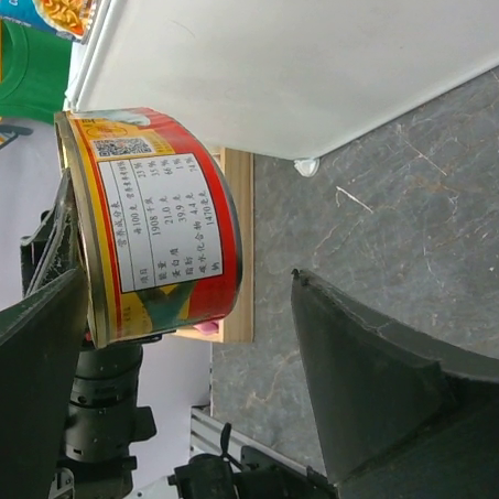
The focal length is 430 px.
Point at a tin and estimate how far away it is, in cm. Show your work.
Pixel: (161, 253)
Edges: (80, 230), (233, 204)
Apparent size = √((233 - 80)² + (230 - 204)²) = 155 px
True size ≈ 4.4 cm
Depth = focal length × true size / apparent size = 430 × 4.4 / 155 = 12.2 cm
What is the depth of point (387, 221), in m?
0.44
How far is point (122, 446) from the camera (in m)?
0.30
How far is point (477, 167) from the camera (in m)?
0.35
